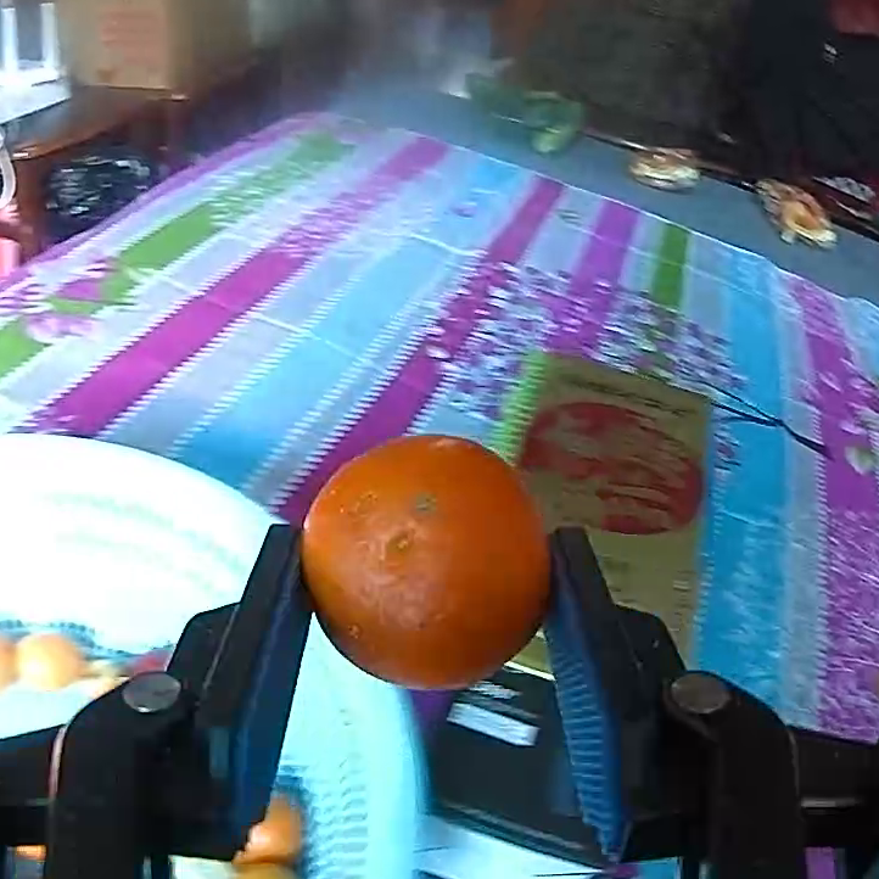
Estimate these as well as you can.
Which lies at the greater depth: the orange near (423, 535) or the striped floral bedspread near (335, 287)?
striped floral bedspread

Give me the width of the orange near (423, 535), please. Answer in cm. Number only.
3.6

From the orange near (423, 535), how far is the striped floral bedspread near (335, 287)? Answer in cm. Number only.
53.7

